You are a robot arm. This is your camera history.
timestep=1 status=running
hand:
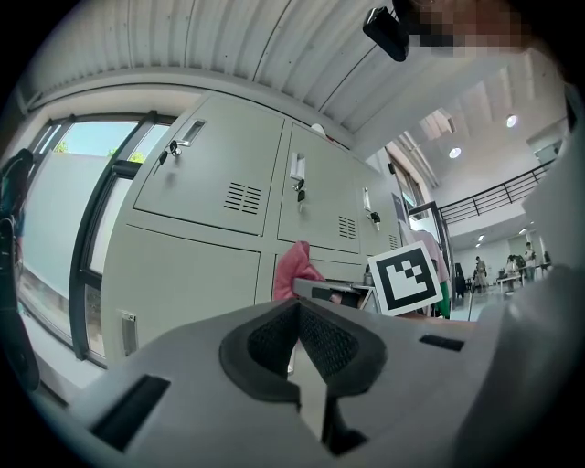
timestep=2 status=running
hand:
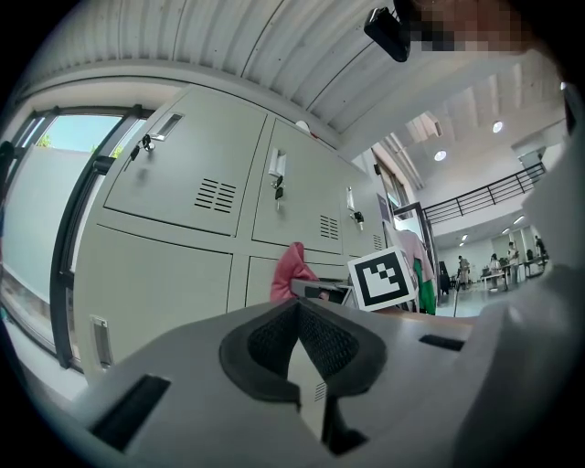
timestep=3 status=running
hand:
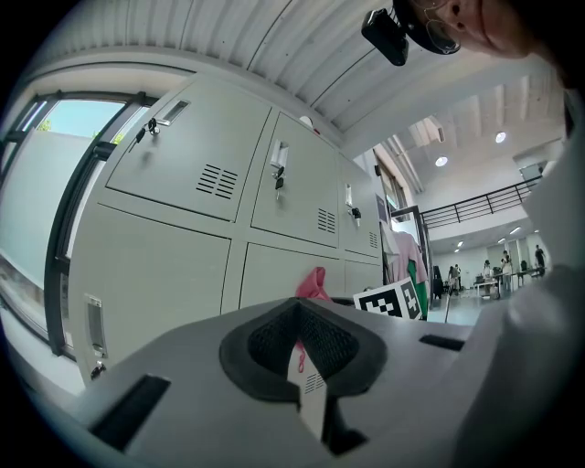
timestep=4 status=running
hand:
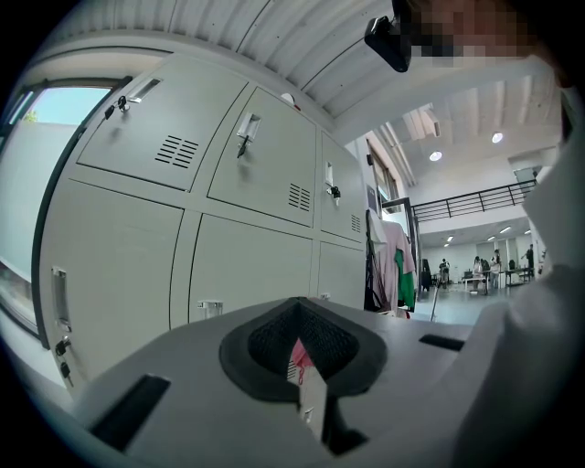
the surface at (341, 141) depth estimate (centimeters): 131.6
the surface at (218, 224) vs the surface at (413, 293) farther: surface at (413, 293)
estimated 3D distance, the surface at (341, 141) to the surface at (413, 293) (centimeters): 163.0
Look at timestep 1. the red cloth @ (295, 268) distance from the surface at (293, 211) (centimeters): 14.8
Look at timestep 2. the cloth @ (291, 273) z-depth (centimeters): 25.2
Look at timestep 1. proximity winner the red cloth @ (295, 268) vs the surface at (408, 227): red cloth @ (295, 268)
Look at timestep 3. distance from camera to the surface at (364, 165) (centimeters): 178.9
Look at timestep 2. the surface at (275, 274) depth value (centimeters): 25.7
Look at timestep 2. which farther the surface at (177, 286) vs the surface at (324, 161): surface at (324, 161)
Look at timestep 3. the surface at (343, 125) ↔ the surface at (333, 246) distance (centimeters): 160.2
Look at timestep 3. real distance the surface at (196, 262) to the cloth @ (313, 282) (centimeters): 22.3
